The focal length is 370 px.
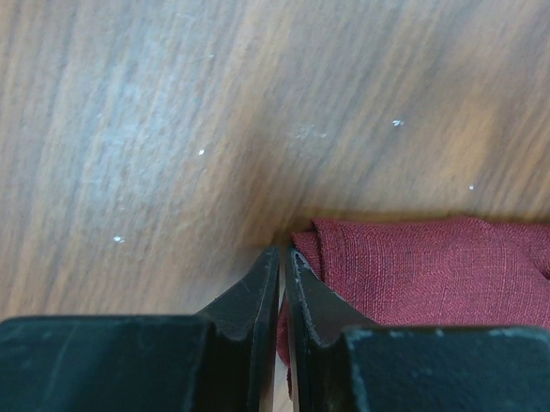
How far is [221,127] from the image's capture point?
14.2 cm

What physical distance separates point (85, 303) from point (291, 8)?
143 millimetres

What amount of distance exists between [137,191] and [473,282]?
145mm

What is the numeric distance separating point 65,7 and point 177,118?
5.0 cm

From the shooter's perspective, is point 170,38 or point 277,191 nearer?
point 170,38

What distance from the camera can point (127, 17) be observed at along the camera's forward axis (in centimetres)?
12.7

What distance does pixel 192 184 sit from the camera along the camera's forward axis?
0.481 ft

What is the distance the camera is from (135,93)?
5.30 inches

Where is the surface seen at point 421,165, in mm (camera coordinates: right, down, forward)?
(62, -17, 155)

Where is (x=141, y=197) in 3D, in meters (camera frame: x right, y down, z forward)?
(-0.052, -0.003, 0.146)

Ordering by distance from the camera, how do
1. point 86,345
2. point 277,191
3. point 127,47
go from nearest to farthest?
1. point 86,345
2. point 127,47
3. point 277,191

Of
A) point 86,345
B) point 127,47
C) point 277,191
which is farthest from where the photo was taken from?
point 277,191

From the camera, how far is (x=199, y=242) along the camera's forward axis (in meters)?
0.15

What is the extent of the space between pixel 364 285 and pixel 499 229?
6.9cm

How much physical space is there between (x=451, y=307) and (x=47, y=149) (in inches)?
6.87

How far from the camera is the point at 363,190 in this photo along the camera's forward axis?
15.5 centimetres

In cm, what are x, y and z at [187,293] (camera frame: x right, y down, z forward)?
(-3.8, 3.8, 16.0)

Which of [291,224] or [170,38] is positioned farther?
[291,224]

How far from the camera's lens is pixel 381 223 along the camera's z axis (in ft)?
0.52

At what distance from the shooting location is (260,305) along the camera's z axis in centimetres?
9.3

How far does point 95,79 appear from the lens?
0.432 ft

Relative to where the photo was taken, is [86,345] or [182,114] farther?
[182,114]

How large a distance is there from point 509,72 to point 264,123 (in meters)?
0.10
